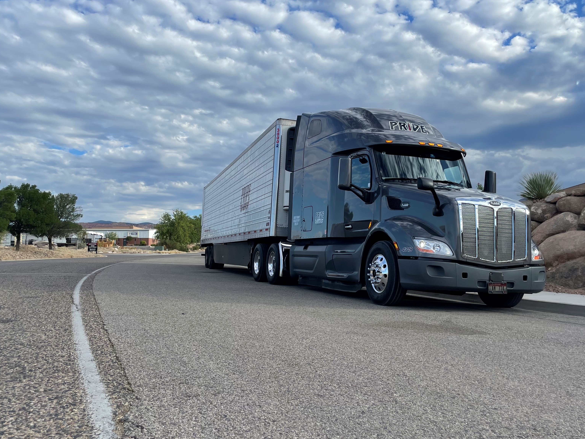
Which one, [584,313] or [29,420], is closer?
[29,420]

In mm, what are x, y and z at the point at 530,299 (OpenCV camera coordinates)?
(4425, 1491, 10320)

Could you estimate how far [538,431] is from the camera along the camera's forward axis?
3045 mm

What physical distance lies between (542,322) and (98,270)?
49.3ft

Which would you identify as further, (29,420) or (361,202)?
(361,202)

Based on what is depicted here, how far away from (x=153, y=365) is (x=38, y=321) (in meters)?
2.82

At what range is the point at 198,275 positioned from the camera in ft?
58.1

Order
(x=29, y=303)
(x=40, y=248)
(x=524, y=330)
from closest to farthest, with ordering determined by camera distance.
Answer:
(x=524, y=330), (x=29, y=303), (x=40, y=248)

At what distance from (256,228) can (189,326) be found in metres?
9.17

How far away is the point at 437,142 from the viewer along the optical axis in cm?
1068

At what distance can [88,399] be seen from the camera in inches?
132

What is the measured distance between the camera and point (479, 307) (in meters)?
10.0

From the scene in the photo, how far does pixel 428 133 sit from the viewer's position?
1137cm

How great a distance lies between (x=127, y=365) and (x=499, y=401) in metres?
2.73

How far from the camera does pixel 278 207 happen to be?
1398 centimetres

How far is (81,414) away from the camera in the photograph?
308 cm

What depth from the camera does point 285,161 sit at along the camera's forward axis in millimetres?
14064

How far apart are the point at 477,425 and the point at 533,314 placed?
6663 millimetres

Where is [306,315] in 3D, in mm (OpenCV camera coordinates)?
(200, 1342, 7802)

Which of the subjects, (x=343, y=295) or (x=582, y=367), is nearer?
(x=582, y=367)

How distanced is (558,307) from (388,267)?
9.70ft

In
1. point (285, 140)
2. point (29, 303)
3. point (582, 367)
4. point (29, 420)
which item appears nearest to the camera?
point (29, 420)

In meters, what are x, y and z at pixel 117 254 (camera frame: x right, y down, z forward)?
(-22.21, 4.41, 70.42)
